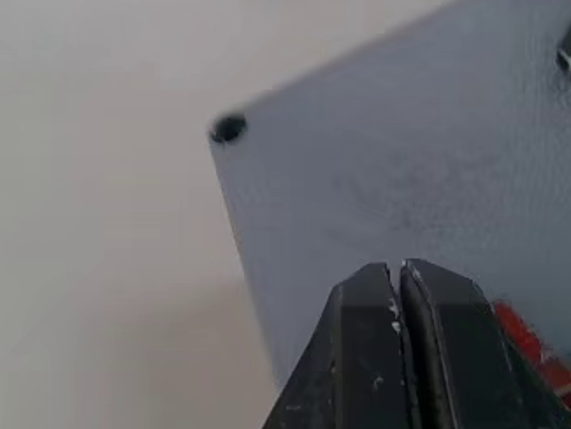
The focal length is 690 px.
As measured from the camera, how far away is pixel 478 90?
4.82 inches

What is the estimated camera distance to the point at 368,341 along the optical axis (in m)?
0.071

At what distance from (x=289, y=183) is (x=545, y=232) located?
0.046 metres

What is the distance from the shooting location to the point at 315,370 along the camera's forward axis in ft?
0.233

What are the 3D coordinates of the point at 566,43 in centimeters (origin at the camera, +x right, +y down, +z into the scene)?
(4.9, -3.0, 11.7)

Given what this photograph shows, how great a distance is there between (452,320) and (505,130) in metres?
0.055

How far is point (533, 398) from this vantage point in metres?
0.066

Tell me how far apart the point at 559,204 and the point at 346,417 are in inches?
2.38

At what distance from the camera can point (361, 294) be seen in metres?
0.080

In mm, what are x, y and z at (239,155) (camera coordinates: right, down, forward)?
(-9, -11, 134)

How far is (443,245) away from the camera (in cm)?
10.9

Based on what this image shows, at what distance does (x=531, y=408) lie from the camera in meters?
0.064

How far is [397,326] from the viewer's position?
0.074m

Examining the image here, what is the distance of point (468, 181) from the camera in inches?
4.48

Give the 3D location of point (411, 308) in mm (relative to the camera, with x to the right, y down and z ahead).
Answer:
(15, 11, 79)
